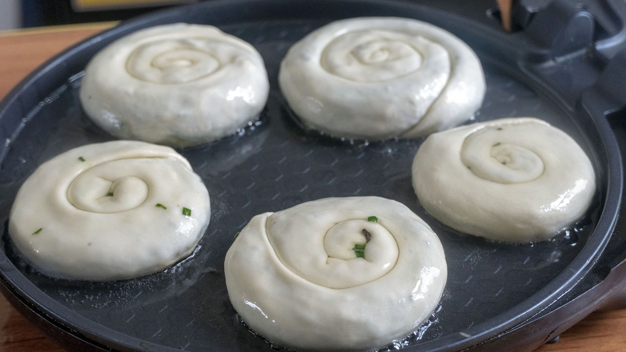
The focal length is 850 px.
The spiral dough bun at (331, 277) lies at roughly 37 cm from the camera.
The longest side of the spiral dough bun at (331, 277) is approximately 10 cm.
